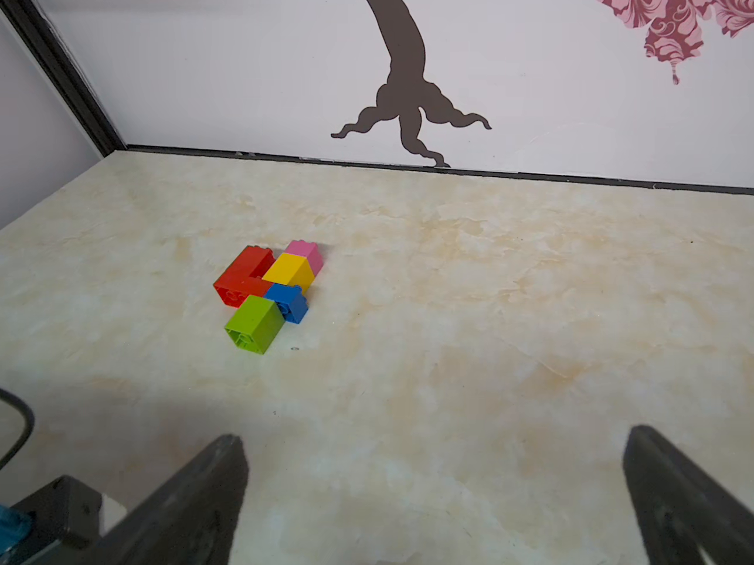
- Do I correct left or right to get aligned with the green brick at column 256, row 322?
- Left, judging by the image.
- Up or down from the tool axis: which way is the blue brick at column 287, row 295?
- It's down in the gripper's frame.
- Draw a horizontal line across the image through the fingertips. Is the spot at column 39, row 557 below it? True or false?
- True.
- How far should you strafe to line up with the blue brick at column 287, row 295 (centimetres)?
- Close to 15.0 centimetres left.
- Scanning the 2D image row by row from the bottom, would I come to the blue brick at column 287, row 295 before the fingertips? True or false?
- False.
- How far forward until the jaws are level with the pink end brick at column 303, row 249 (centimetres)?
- Looks like 32.2 centimetres.
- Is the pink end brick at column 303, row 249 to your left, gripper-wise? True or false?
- True
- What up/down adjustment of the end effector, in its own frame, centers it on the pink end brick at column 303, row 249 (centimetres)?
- It's 12.7 centimetres down.
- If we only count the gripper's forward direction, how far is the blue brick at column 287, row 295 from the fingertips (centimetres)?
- About 26.1 centimetres, forward only.
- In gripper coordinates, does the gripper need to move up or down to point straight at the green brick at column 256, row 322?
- The gripper should go down.
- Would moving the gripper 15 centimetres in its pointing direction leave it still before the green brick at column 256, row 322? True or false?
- True
